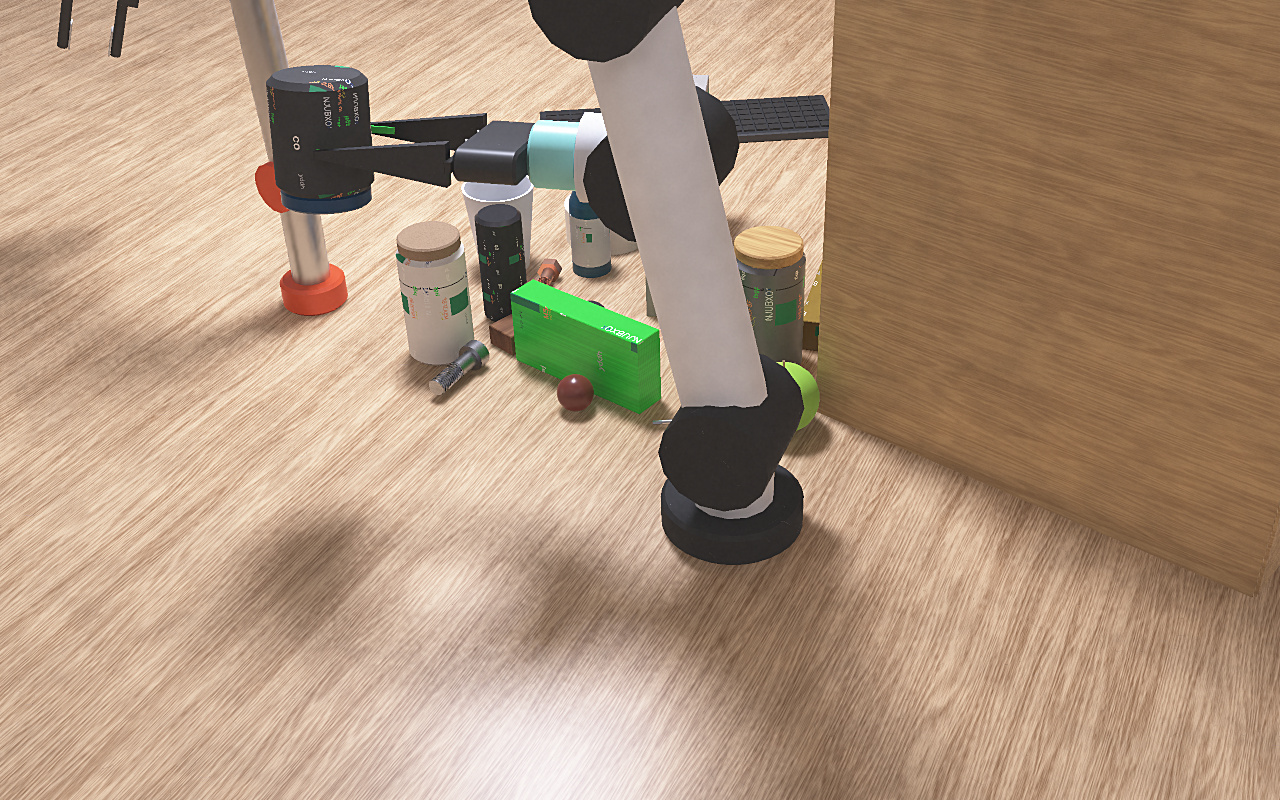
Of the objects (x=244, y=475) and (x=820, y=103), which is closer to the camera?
(x=244, y=475)

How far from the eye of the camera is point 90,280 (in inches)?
70.81

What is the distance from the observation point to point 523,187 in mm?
1768

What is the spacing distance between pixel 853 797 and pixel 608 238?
2.796ft

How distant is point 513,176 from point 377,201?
31.15 inches

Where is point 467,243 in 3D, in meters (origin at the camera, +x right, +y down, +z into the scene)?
(-0.223, -0.203, 1.850)

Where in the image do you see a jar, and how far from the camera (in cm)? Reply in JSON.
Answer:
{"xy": [434, 291], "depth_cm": 155.0}

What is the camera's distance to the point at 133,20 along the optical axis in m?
2.592

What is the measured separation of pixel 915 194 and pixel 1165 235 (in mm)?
233

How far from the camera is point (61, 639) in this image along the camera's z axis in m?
1.263

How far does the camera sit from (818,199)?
6.310ft

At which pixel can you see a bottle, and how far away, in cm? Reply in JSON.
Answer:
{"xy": [588, 240], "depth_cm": 173.6}

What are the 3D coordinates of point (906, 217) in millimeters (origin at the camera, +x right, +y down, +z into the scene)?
(247, -169, 1322)

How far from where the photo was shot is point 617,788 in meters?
1.107

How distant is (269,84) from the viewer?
1.259m

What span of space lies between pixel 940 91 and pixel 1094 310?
0.231 metres

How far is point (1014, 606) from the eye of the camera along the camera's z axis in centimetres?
126.2

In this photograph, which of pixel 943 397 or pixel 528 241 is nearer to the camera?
pixel 943 397

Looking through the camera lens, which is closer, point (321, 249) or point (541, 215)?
point (321, 249)
